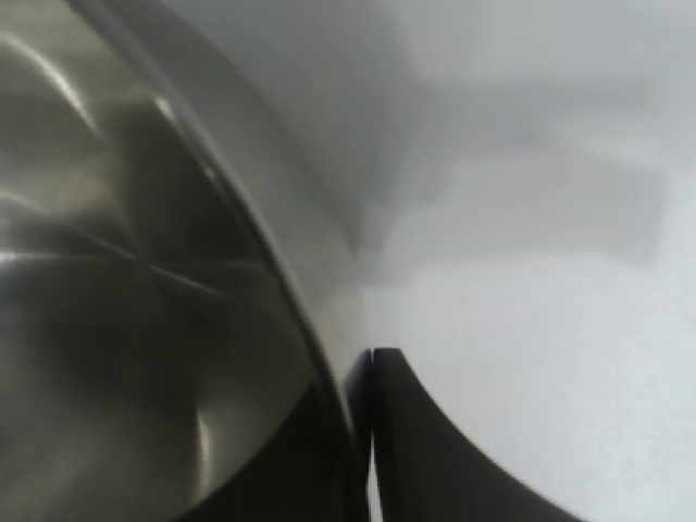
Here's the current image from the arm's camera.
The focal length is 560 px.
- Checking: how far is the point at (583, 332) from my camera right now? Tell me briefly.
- Estimated at 15.9 cm.
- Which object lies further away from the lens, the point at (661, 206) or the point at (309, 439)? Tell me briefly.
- My answer is the point at (661, 206).
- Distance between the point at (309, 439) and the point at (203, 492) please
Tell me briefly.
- Roughly 9.9 cm in a straight line.
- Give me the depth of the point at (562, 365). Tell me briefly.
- 16.3 cm, roughly.
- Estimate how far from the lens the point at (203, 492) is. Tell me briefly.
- 16.4 cm from the camera.
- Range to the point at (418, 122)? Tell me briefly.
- It's about 15.2 cm away.
